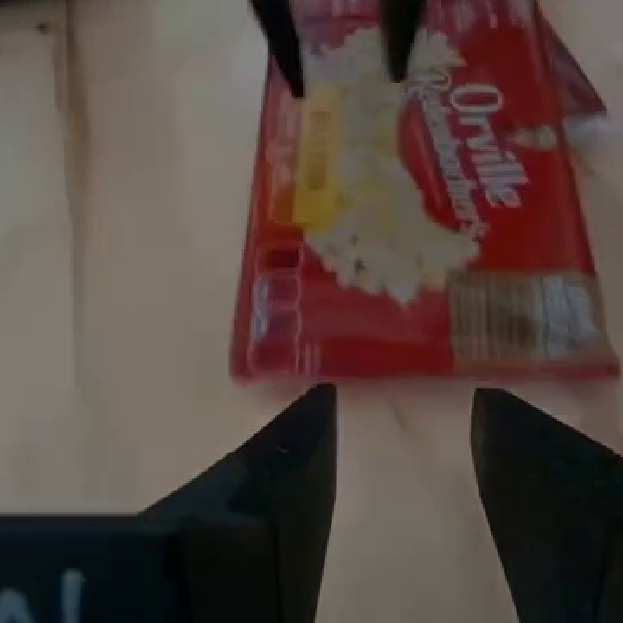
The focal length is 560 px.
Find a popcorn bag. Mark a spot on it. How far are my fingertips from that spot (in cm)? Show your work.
Where the fingertips would meet: at (414, 415), depth ≈ 11.0 cm
Popcorn bag: at (421, 276), depth ≈ 16.3 cm
Forward = object depth − fingertip depth = 16.3 − 11.0 = 5.3 cm
Right of the fingertips ≈ 0.7 cm
Down from the fingertips ≈ -3.1 cm
Distance = √(forward² + right² + down²) = √(5.3² + 0.7² + (-3.1)²) = 6.2 cm
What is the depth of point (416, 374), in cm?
15.5
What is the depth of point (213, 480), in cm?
6.7
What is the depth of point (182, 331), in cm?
18.1
